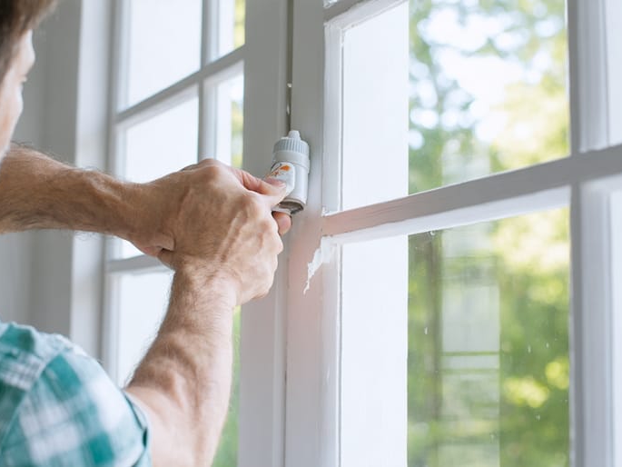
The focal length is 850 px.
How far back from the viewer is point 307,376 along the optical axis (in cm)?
98

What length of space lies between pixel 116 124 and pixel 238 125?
13.9 inches

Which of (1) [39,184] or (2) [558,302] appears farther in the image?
(1) [39,184]

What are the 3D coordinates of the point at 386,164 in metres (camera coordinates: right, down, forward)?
(0.08, -0.08, 0.95)

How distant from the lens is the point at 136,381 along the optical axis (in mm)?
744

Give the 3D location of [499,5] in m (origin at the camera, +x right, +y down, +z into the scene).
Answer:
(0.18, -0.21, 0.80)

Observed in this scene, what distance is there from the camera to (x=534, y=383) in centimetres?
74

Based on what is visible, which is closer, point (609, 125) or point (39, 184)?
point (609, 125)

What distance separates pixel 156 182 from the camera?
0.95m

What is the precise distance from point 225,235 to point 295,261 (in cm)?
13

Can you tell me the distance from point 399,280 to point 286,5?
368mm

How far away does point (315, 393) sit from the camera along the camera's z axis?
0.96m

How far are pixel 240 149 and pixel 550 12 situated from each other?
70 cm

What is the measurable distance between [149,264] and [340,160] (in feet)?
1.68

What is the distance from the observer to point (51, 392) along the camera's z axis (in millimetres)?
590

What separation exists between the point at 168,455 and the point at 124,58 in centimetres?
109

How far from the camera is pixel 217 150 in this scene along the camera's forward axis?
1.35 metres

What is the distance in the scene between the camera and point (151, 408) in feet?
2.29

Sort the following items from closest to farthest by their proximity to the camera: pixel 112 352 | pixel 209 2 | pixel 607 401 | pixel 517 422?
1. pixel 607 401
2. pixel 517 422
3. pixel 209 2
4. pixel 112 352

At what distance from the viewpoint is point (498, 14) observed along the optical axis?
804 millimetres

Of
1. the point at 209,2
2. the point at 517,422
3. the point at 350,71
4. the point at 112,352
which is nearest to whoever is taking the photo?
the point at 517,422

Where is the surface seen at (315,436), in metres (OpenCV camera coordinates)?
(0.01, 0.23, 0.96)

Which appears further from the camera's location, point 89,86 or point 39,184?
point 89,86
